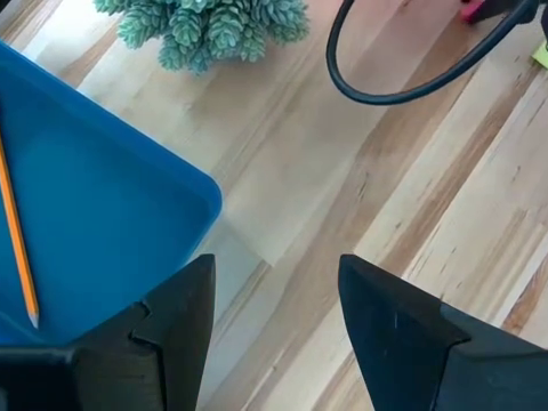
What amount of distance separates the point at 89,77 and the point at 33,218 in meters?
0.13

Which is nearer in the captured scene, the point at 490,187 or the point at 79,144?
the point at 79,144

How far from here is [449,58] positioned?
32.8 cm

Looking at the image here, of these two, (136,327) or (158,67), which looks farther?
(158,67)

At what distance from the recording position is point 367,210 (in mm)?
308

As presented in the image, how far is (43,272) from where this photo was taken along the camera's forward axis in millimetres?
282

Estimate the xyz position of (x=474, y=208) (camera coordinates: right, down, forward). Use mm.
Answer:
(165, 2, 315)

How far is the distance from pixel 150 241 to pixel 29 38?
0.20 m

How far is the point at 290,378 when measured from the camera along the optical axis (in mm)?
289

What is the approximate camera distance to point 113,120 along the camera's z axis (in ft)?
0.82

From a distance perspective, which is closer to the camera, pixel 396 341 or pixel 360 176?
pixel 396 341

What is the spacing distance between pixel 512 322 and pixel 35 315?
0.38m

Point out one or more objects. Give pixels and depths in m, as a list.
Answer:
- blue bin [55, 194]: 0.288 m

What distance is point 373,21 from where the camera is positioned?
1.071 ft

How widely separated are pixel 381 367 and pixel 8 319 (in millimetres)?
308

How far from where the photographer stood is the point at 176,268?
291mm

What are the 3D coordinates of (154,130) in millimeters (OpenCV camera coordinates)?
(-99, -62, 302)

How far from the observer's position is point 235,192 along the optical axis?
0.30 metres
